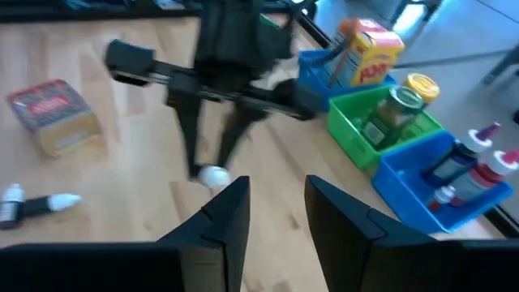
Query: Laying a cloth over one half of the frame, right or left, which half leaves the part of the blue bin near x=404, y=191 covered?
Result: right
Query: If the photo were mistakenly rotated 180 degrees and then flipped left-to-right, which side of centre would the yellow box near x=370, y=57 be on, right or left?
Result: right
Query: Scanning the photo from its right edge to its left, does the centre come before or after the blue bin near x=404, y=191?
Result: after
